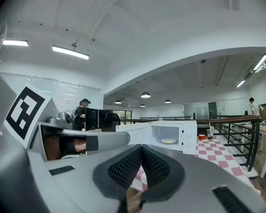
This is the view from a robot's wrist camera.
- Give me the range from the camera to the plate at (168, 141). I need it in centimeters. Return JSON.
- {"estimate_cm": 64.1}
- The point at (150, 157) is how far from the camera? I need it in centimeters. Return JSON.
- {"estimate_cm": 7.9}
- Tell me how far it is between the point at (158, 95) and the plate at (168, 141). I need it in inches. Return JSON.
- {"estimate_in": 216.3}
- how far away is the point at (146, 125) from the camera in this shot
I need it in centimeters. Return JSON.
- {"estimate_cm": 68.8}
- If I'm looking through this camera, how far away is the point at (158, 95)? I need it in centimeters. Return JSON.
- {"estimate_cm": 574.0}
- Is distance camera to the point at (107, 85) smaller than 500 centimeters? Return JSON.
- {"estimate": true}
